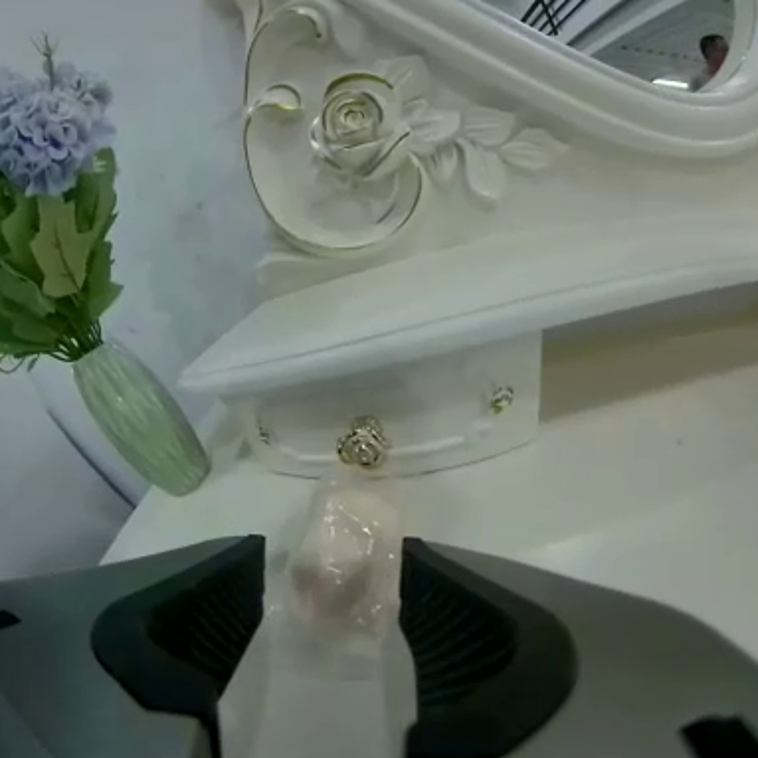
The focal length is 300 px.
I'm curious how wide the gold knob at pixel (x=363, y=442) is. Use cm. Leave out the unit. 2.3
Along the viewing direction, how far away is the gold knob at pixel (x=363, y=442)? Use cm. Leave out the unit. 13.2
